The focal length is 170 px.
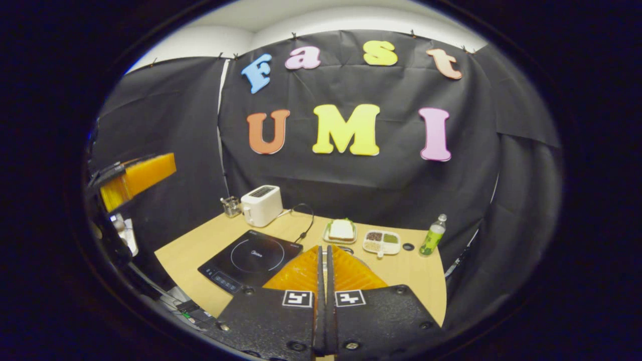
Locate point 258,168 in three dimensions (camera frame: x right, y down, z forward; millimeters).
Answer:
(-424, -120, 1012)

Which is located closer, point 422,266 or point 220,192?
point 422,266

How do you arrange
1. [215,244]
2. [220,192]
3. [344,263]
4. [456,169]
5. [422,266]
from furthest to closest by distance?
[220,192] > [456,169] > [215,244] > [422,266] > [344,263]

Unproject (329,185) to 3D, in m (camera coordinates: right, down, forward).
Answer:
(0.042, 0.008, 0.903)

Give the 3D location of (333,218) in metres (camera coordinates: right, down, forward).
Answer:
(0.070, 0.235, 0.952)

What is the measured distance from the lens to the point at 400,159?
0.744m

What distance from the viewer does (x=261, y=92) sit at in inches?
33.96

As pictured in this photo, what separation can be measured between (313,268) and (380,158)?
776 mm

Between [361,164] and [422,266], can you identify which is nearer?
[422,266]

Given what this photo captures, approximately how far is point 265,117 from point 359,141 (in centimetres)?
61.4

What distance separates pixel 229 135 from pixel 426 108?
4.252 feet

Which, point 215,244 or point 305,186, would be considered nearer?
point 215,244

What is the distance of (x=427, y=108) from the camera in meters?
0.616

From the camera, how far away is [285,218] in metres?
0.820

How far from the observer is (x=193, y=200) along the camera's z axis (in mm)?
807

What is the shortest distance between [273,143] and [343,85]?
22.53 inches

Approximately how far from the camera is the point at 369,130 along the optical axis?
76.2 centimetres

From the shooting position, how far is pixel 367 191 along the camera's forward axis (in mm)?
848

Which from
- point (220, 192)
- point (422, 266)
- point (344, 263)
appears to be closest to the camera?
point (344, 263)

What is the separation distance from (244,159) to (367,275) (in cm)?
113.0

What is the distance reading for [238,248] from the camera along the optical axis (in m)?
0.479

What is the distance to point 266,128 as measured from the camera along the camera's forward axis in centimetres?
92.2

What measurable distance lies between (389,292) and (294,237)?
0.661m
